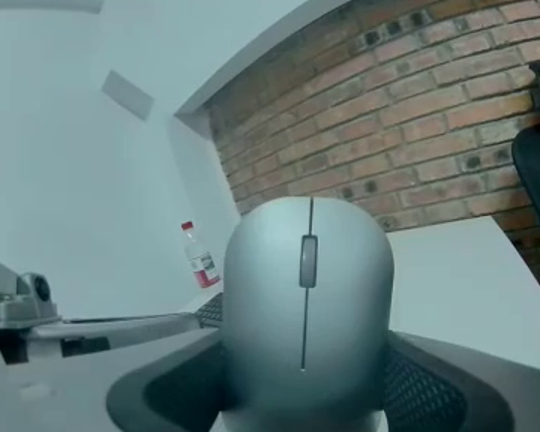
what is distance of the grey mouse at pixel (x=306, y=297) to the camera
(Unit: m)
Around 0.070 m.
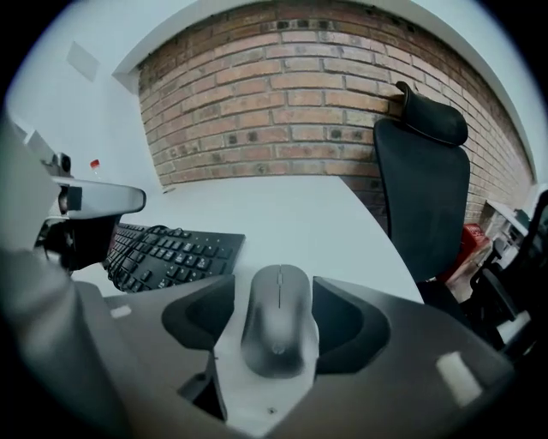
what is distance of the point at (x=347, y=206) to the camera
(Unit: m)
Around 0.265 m.
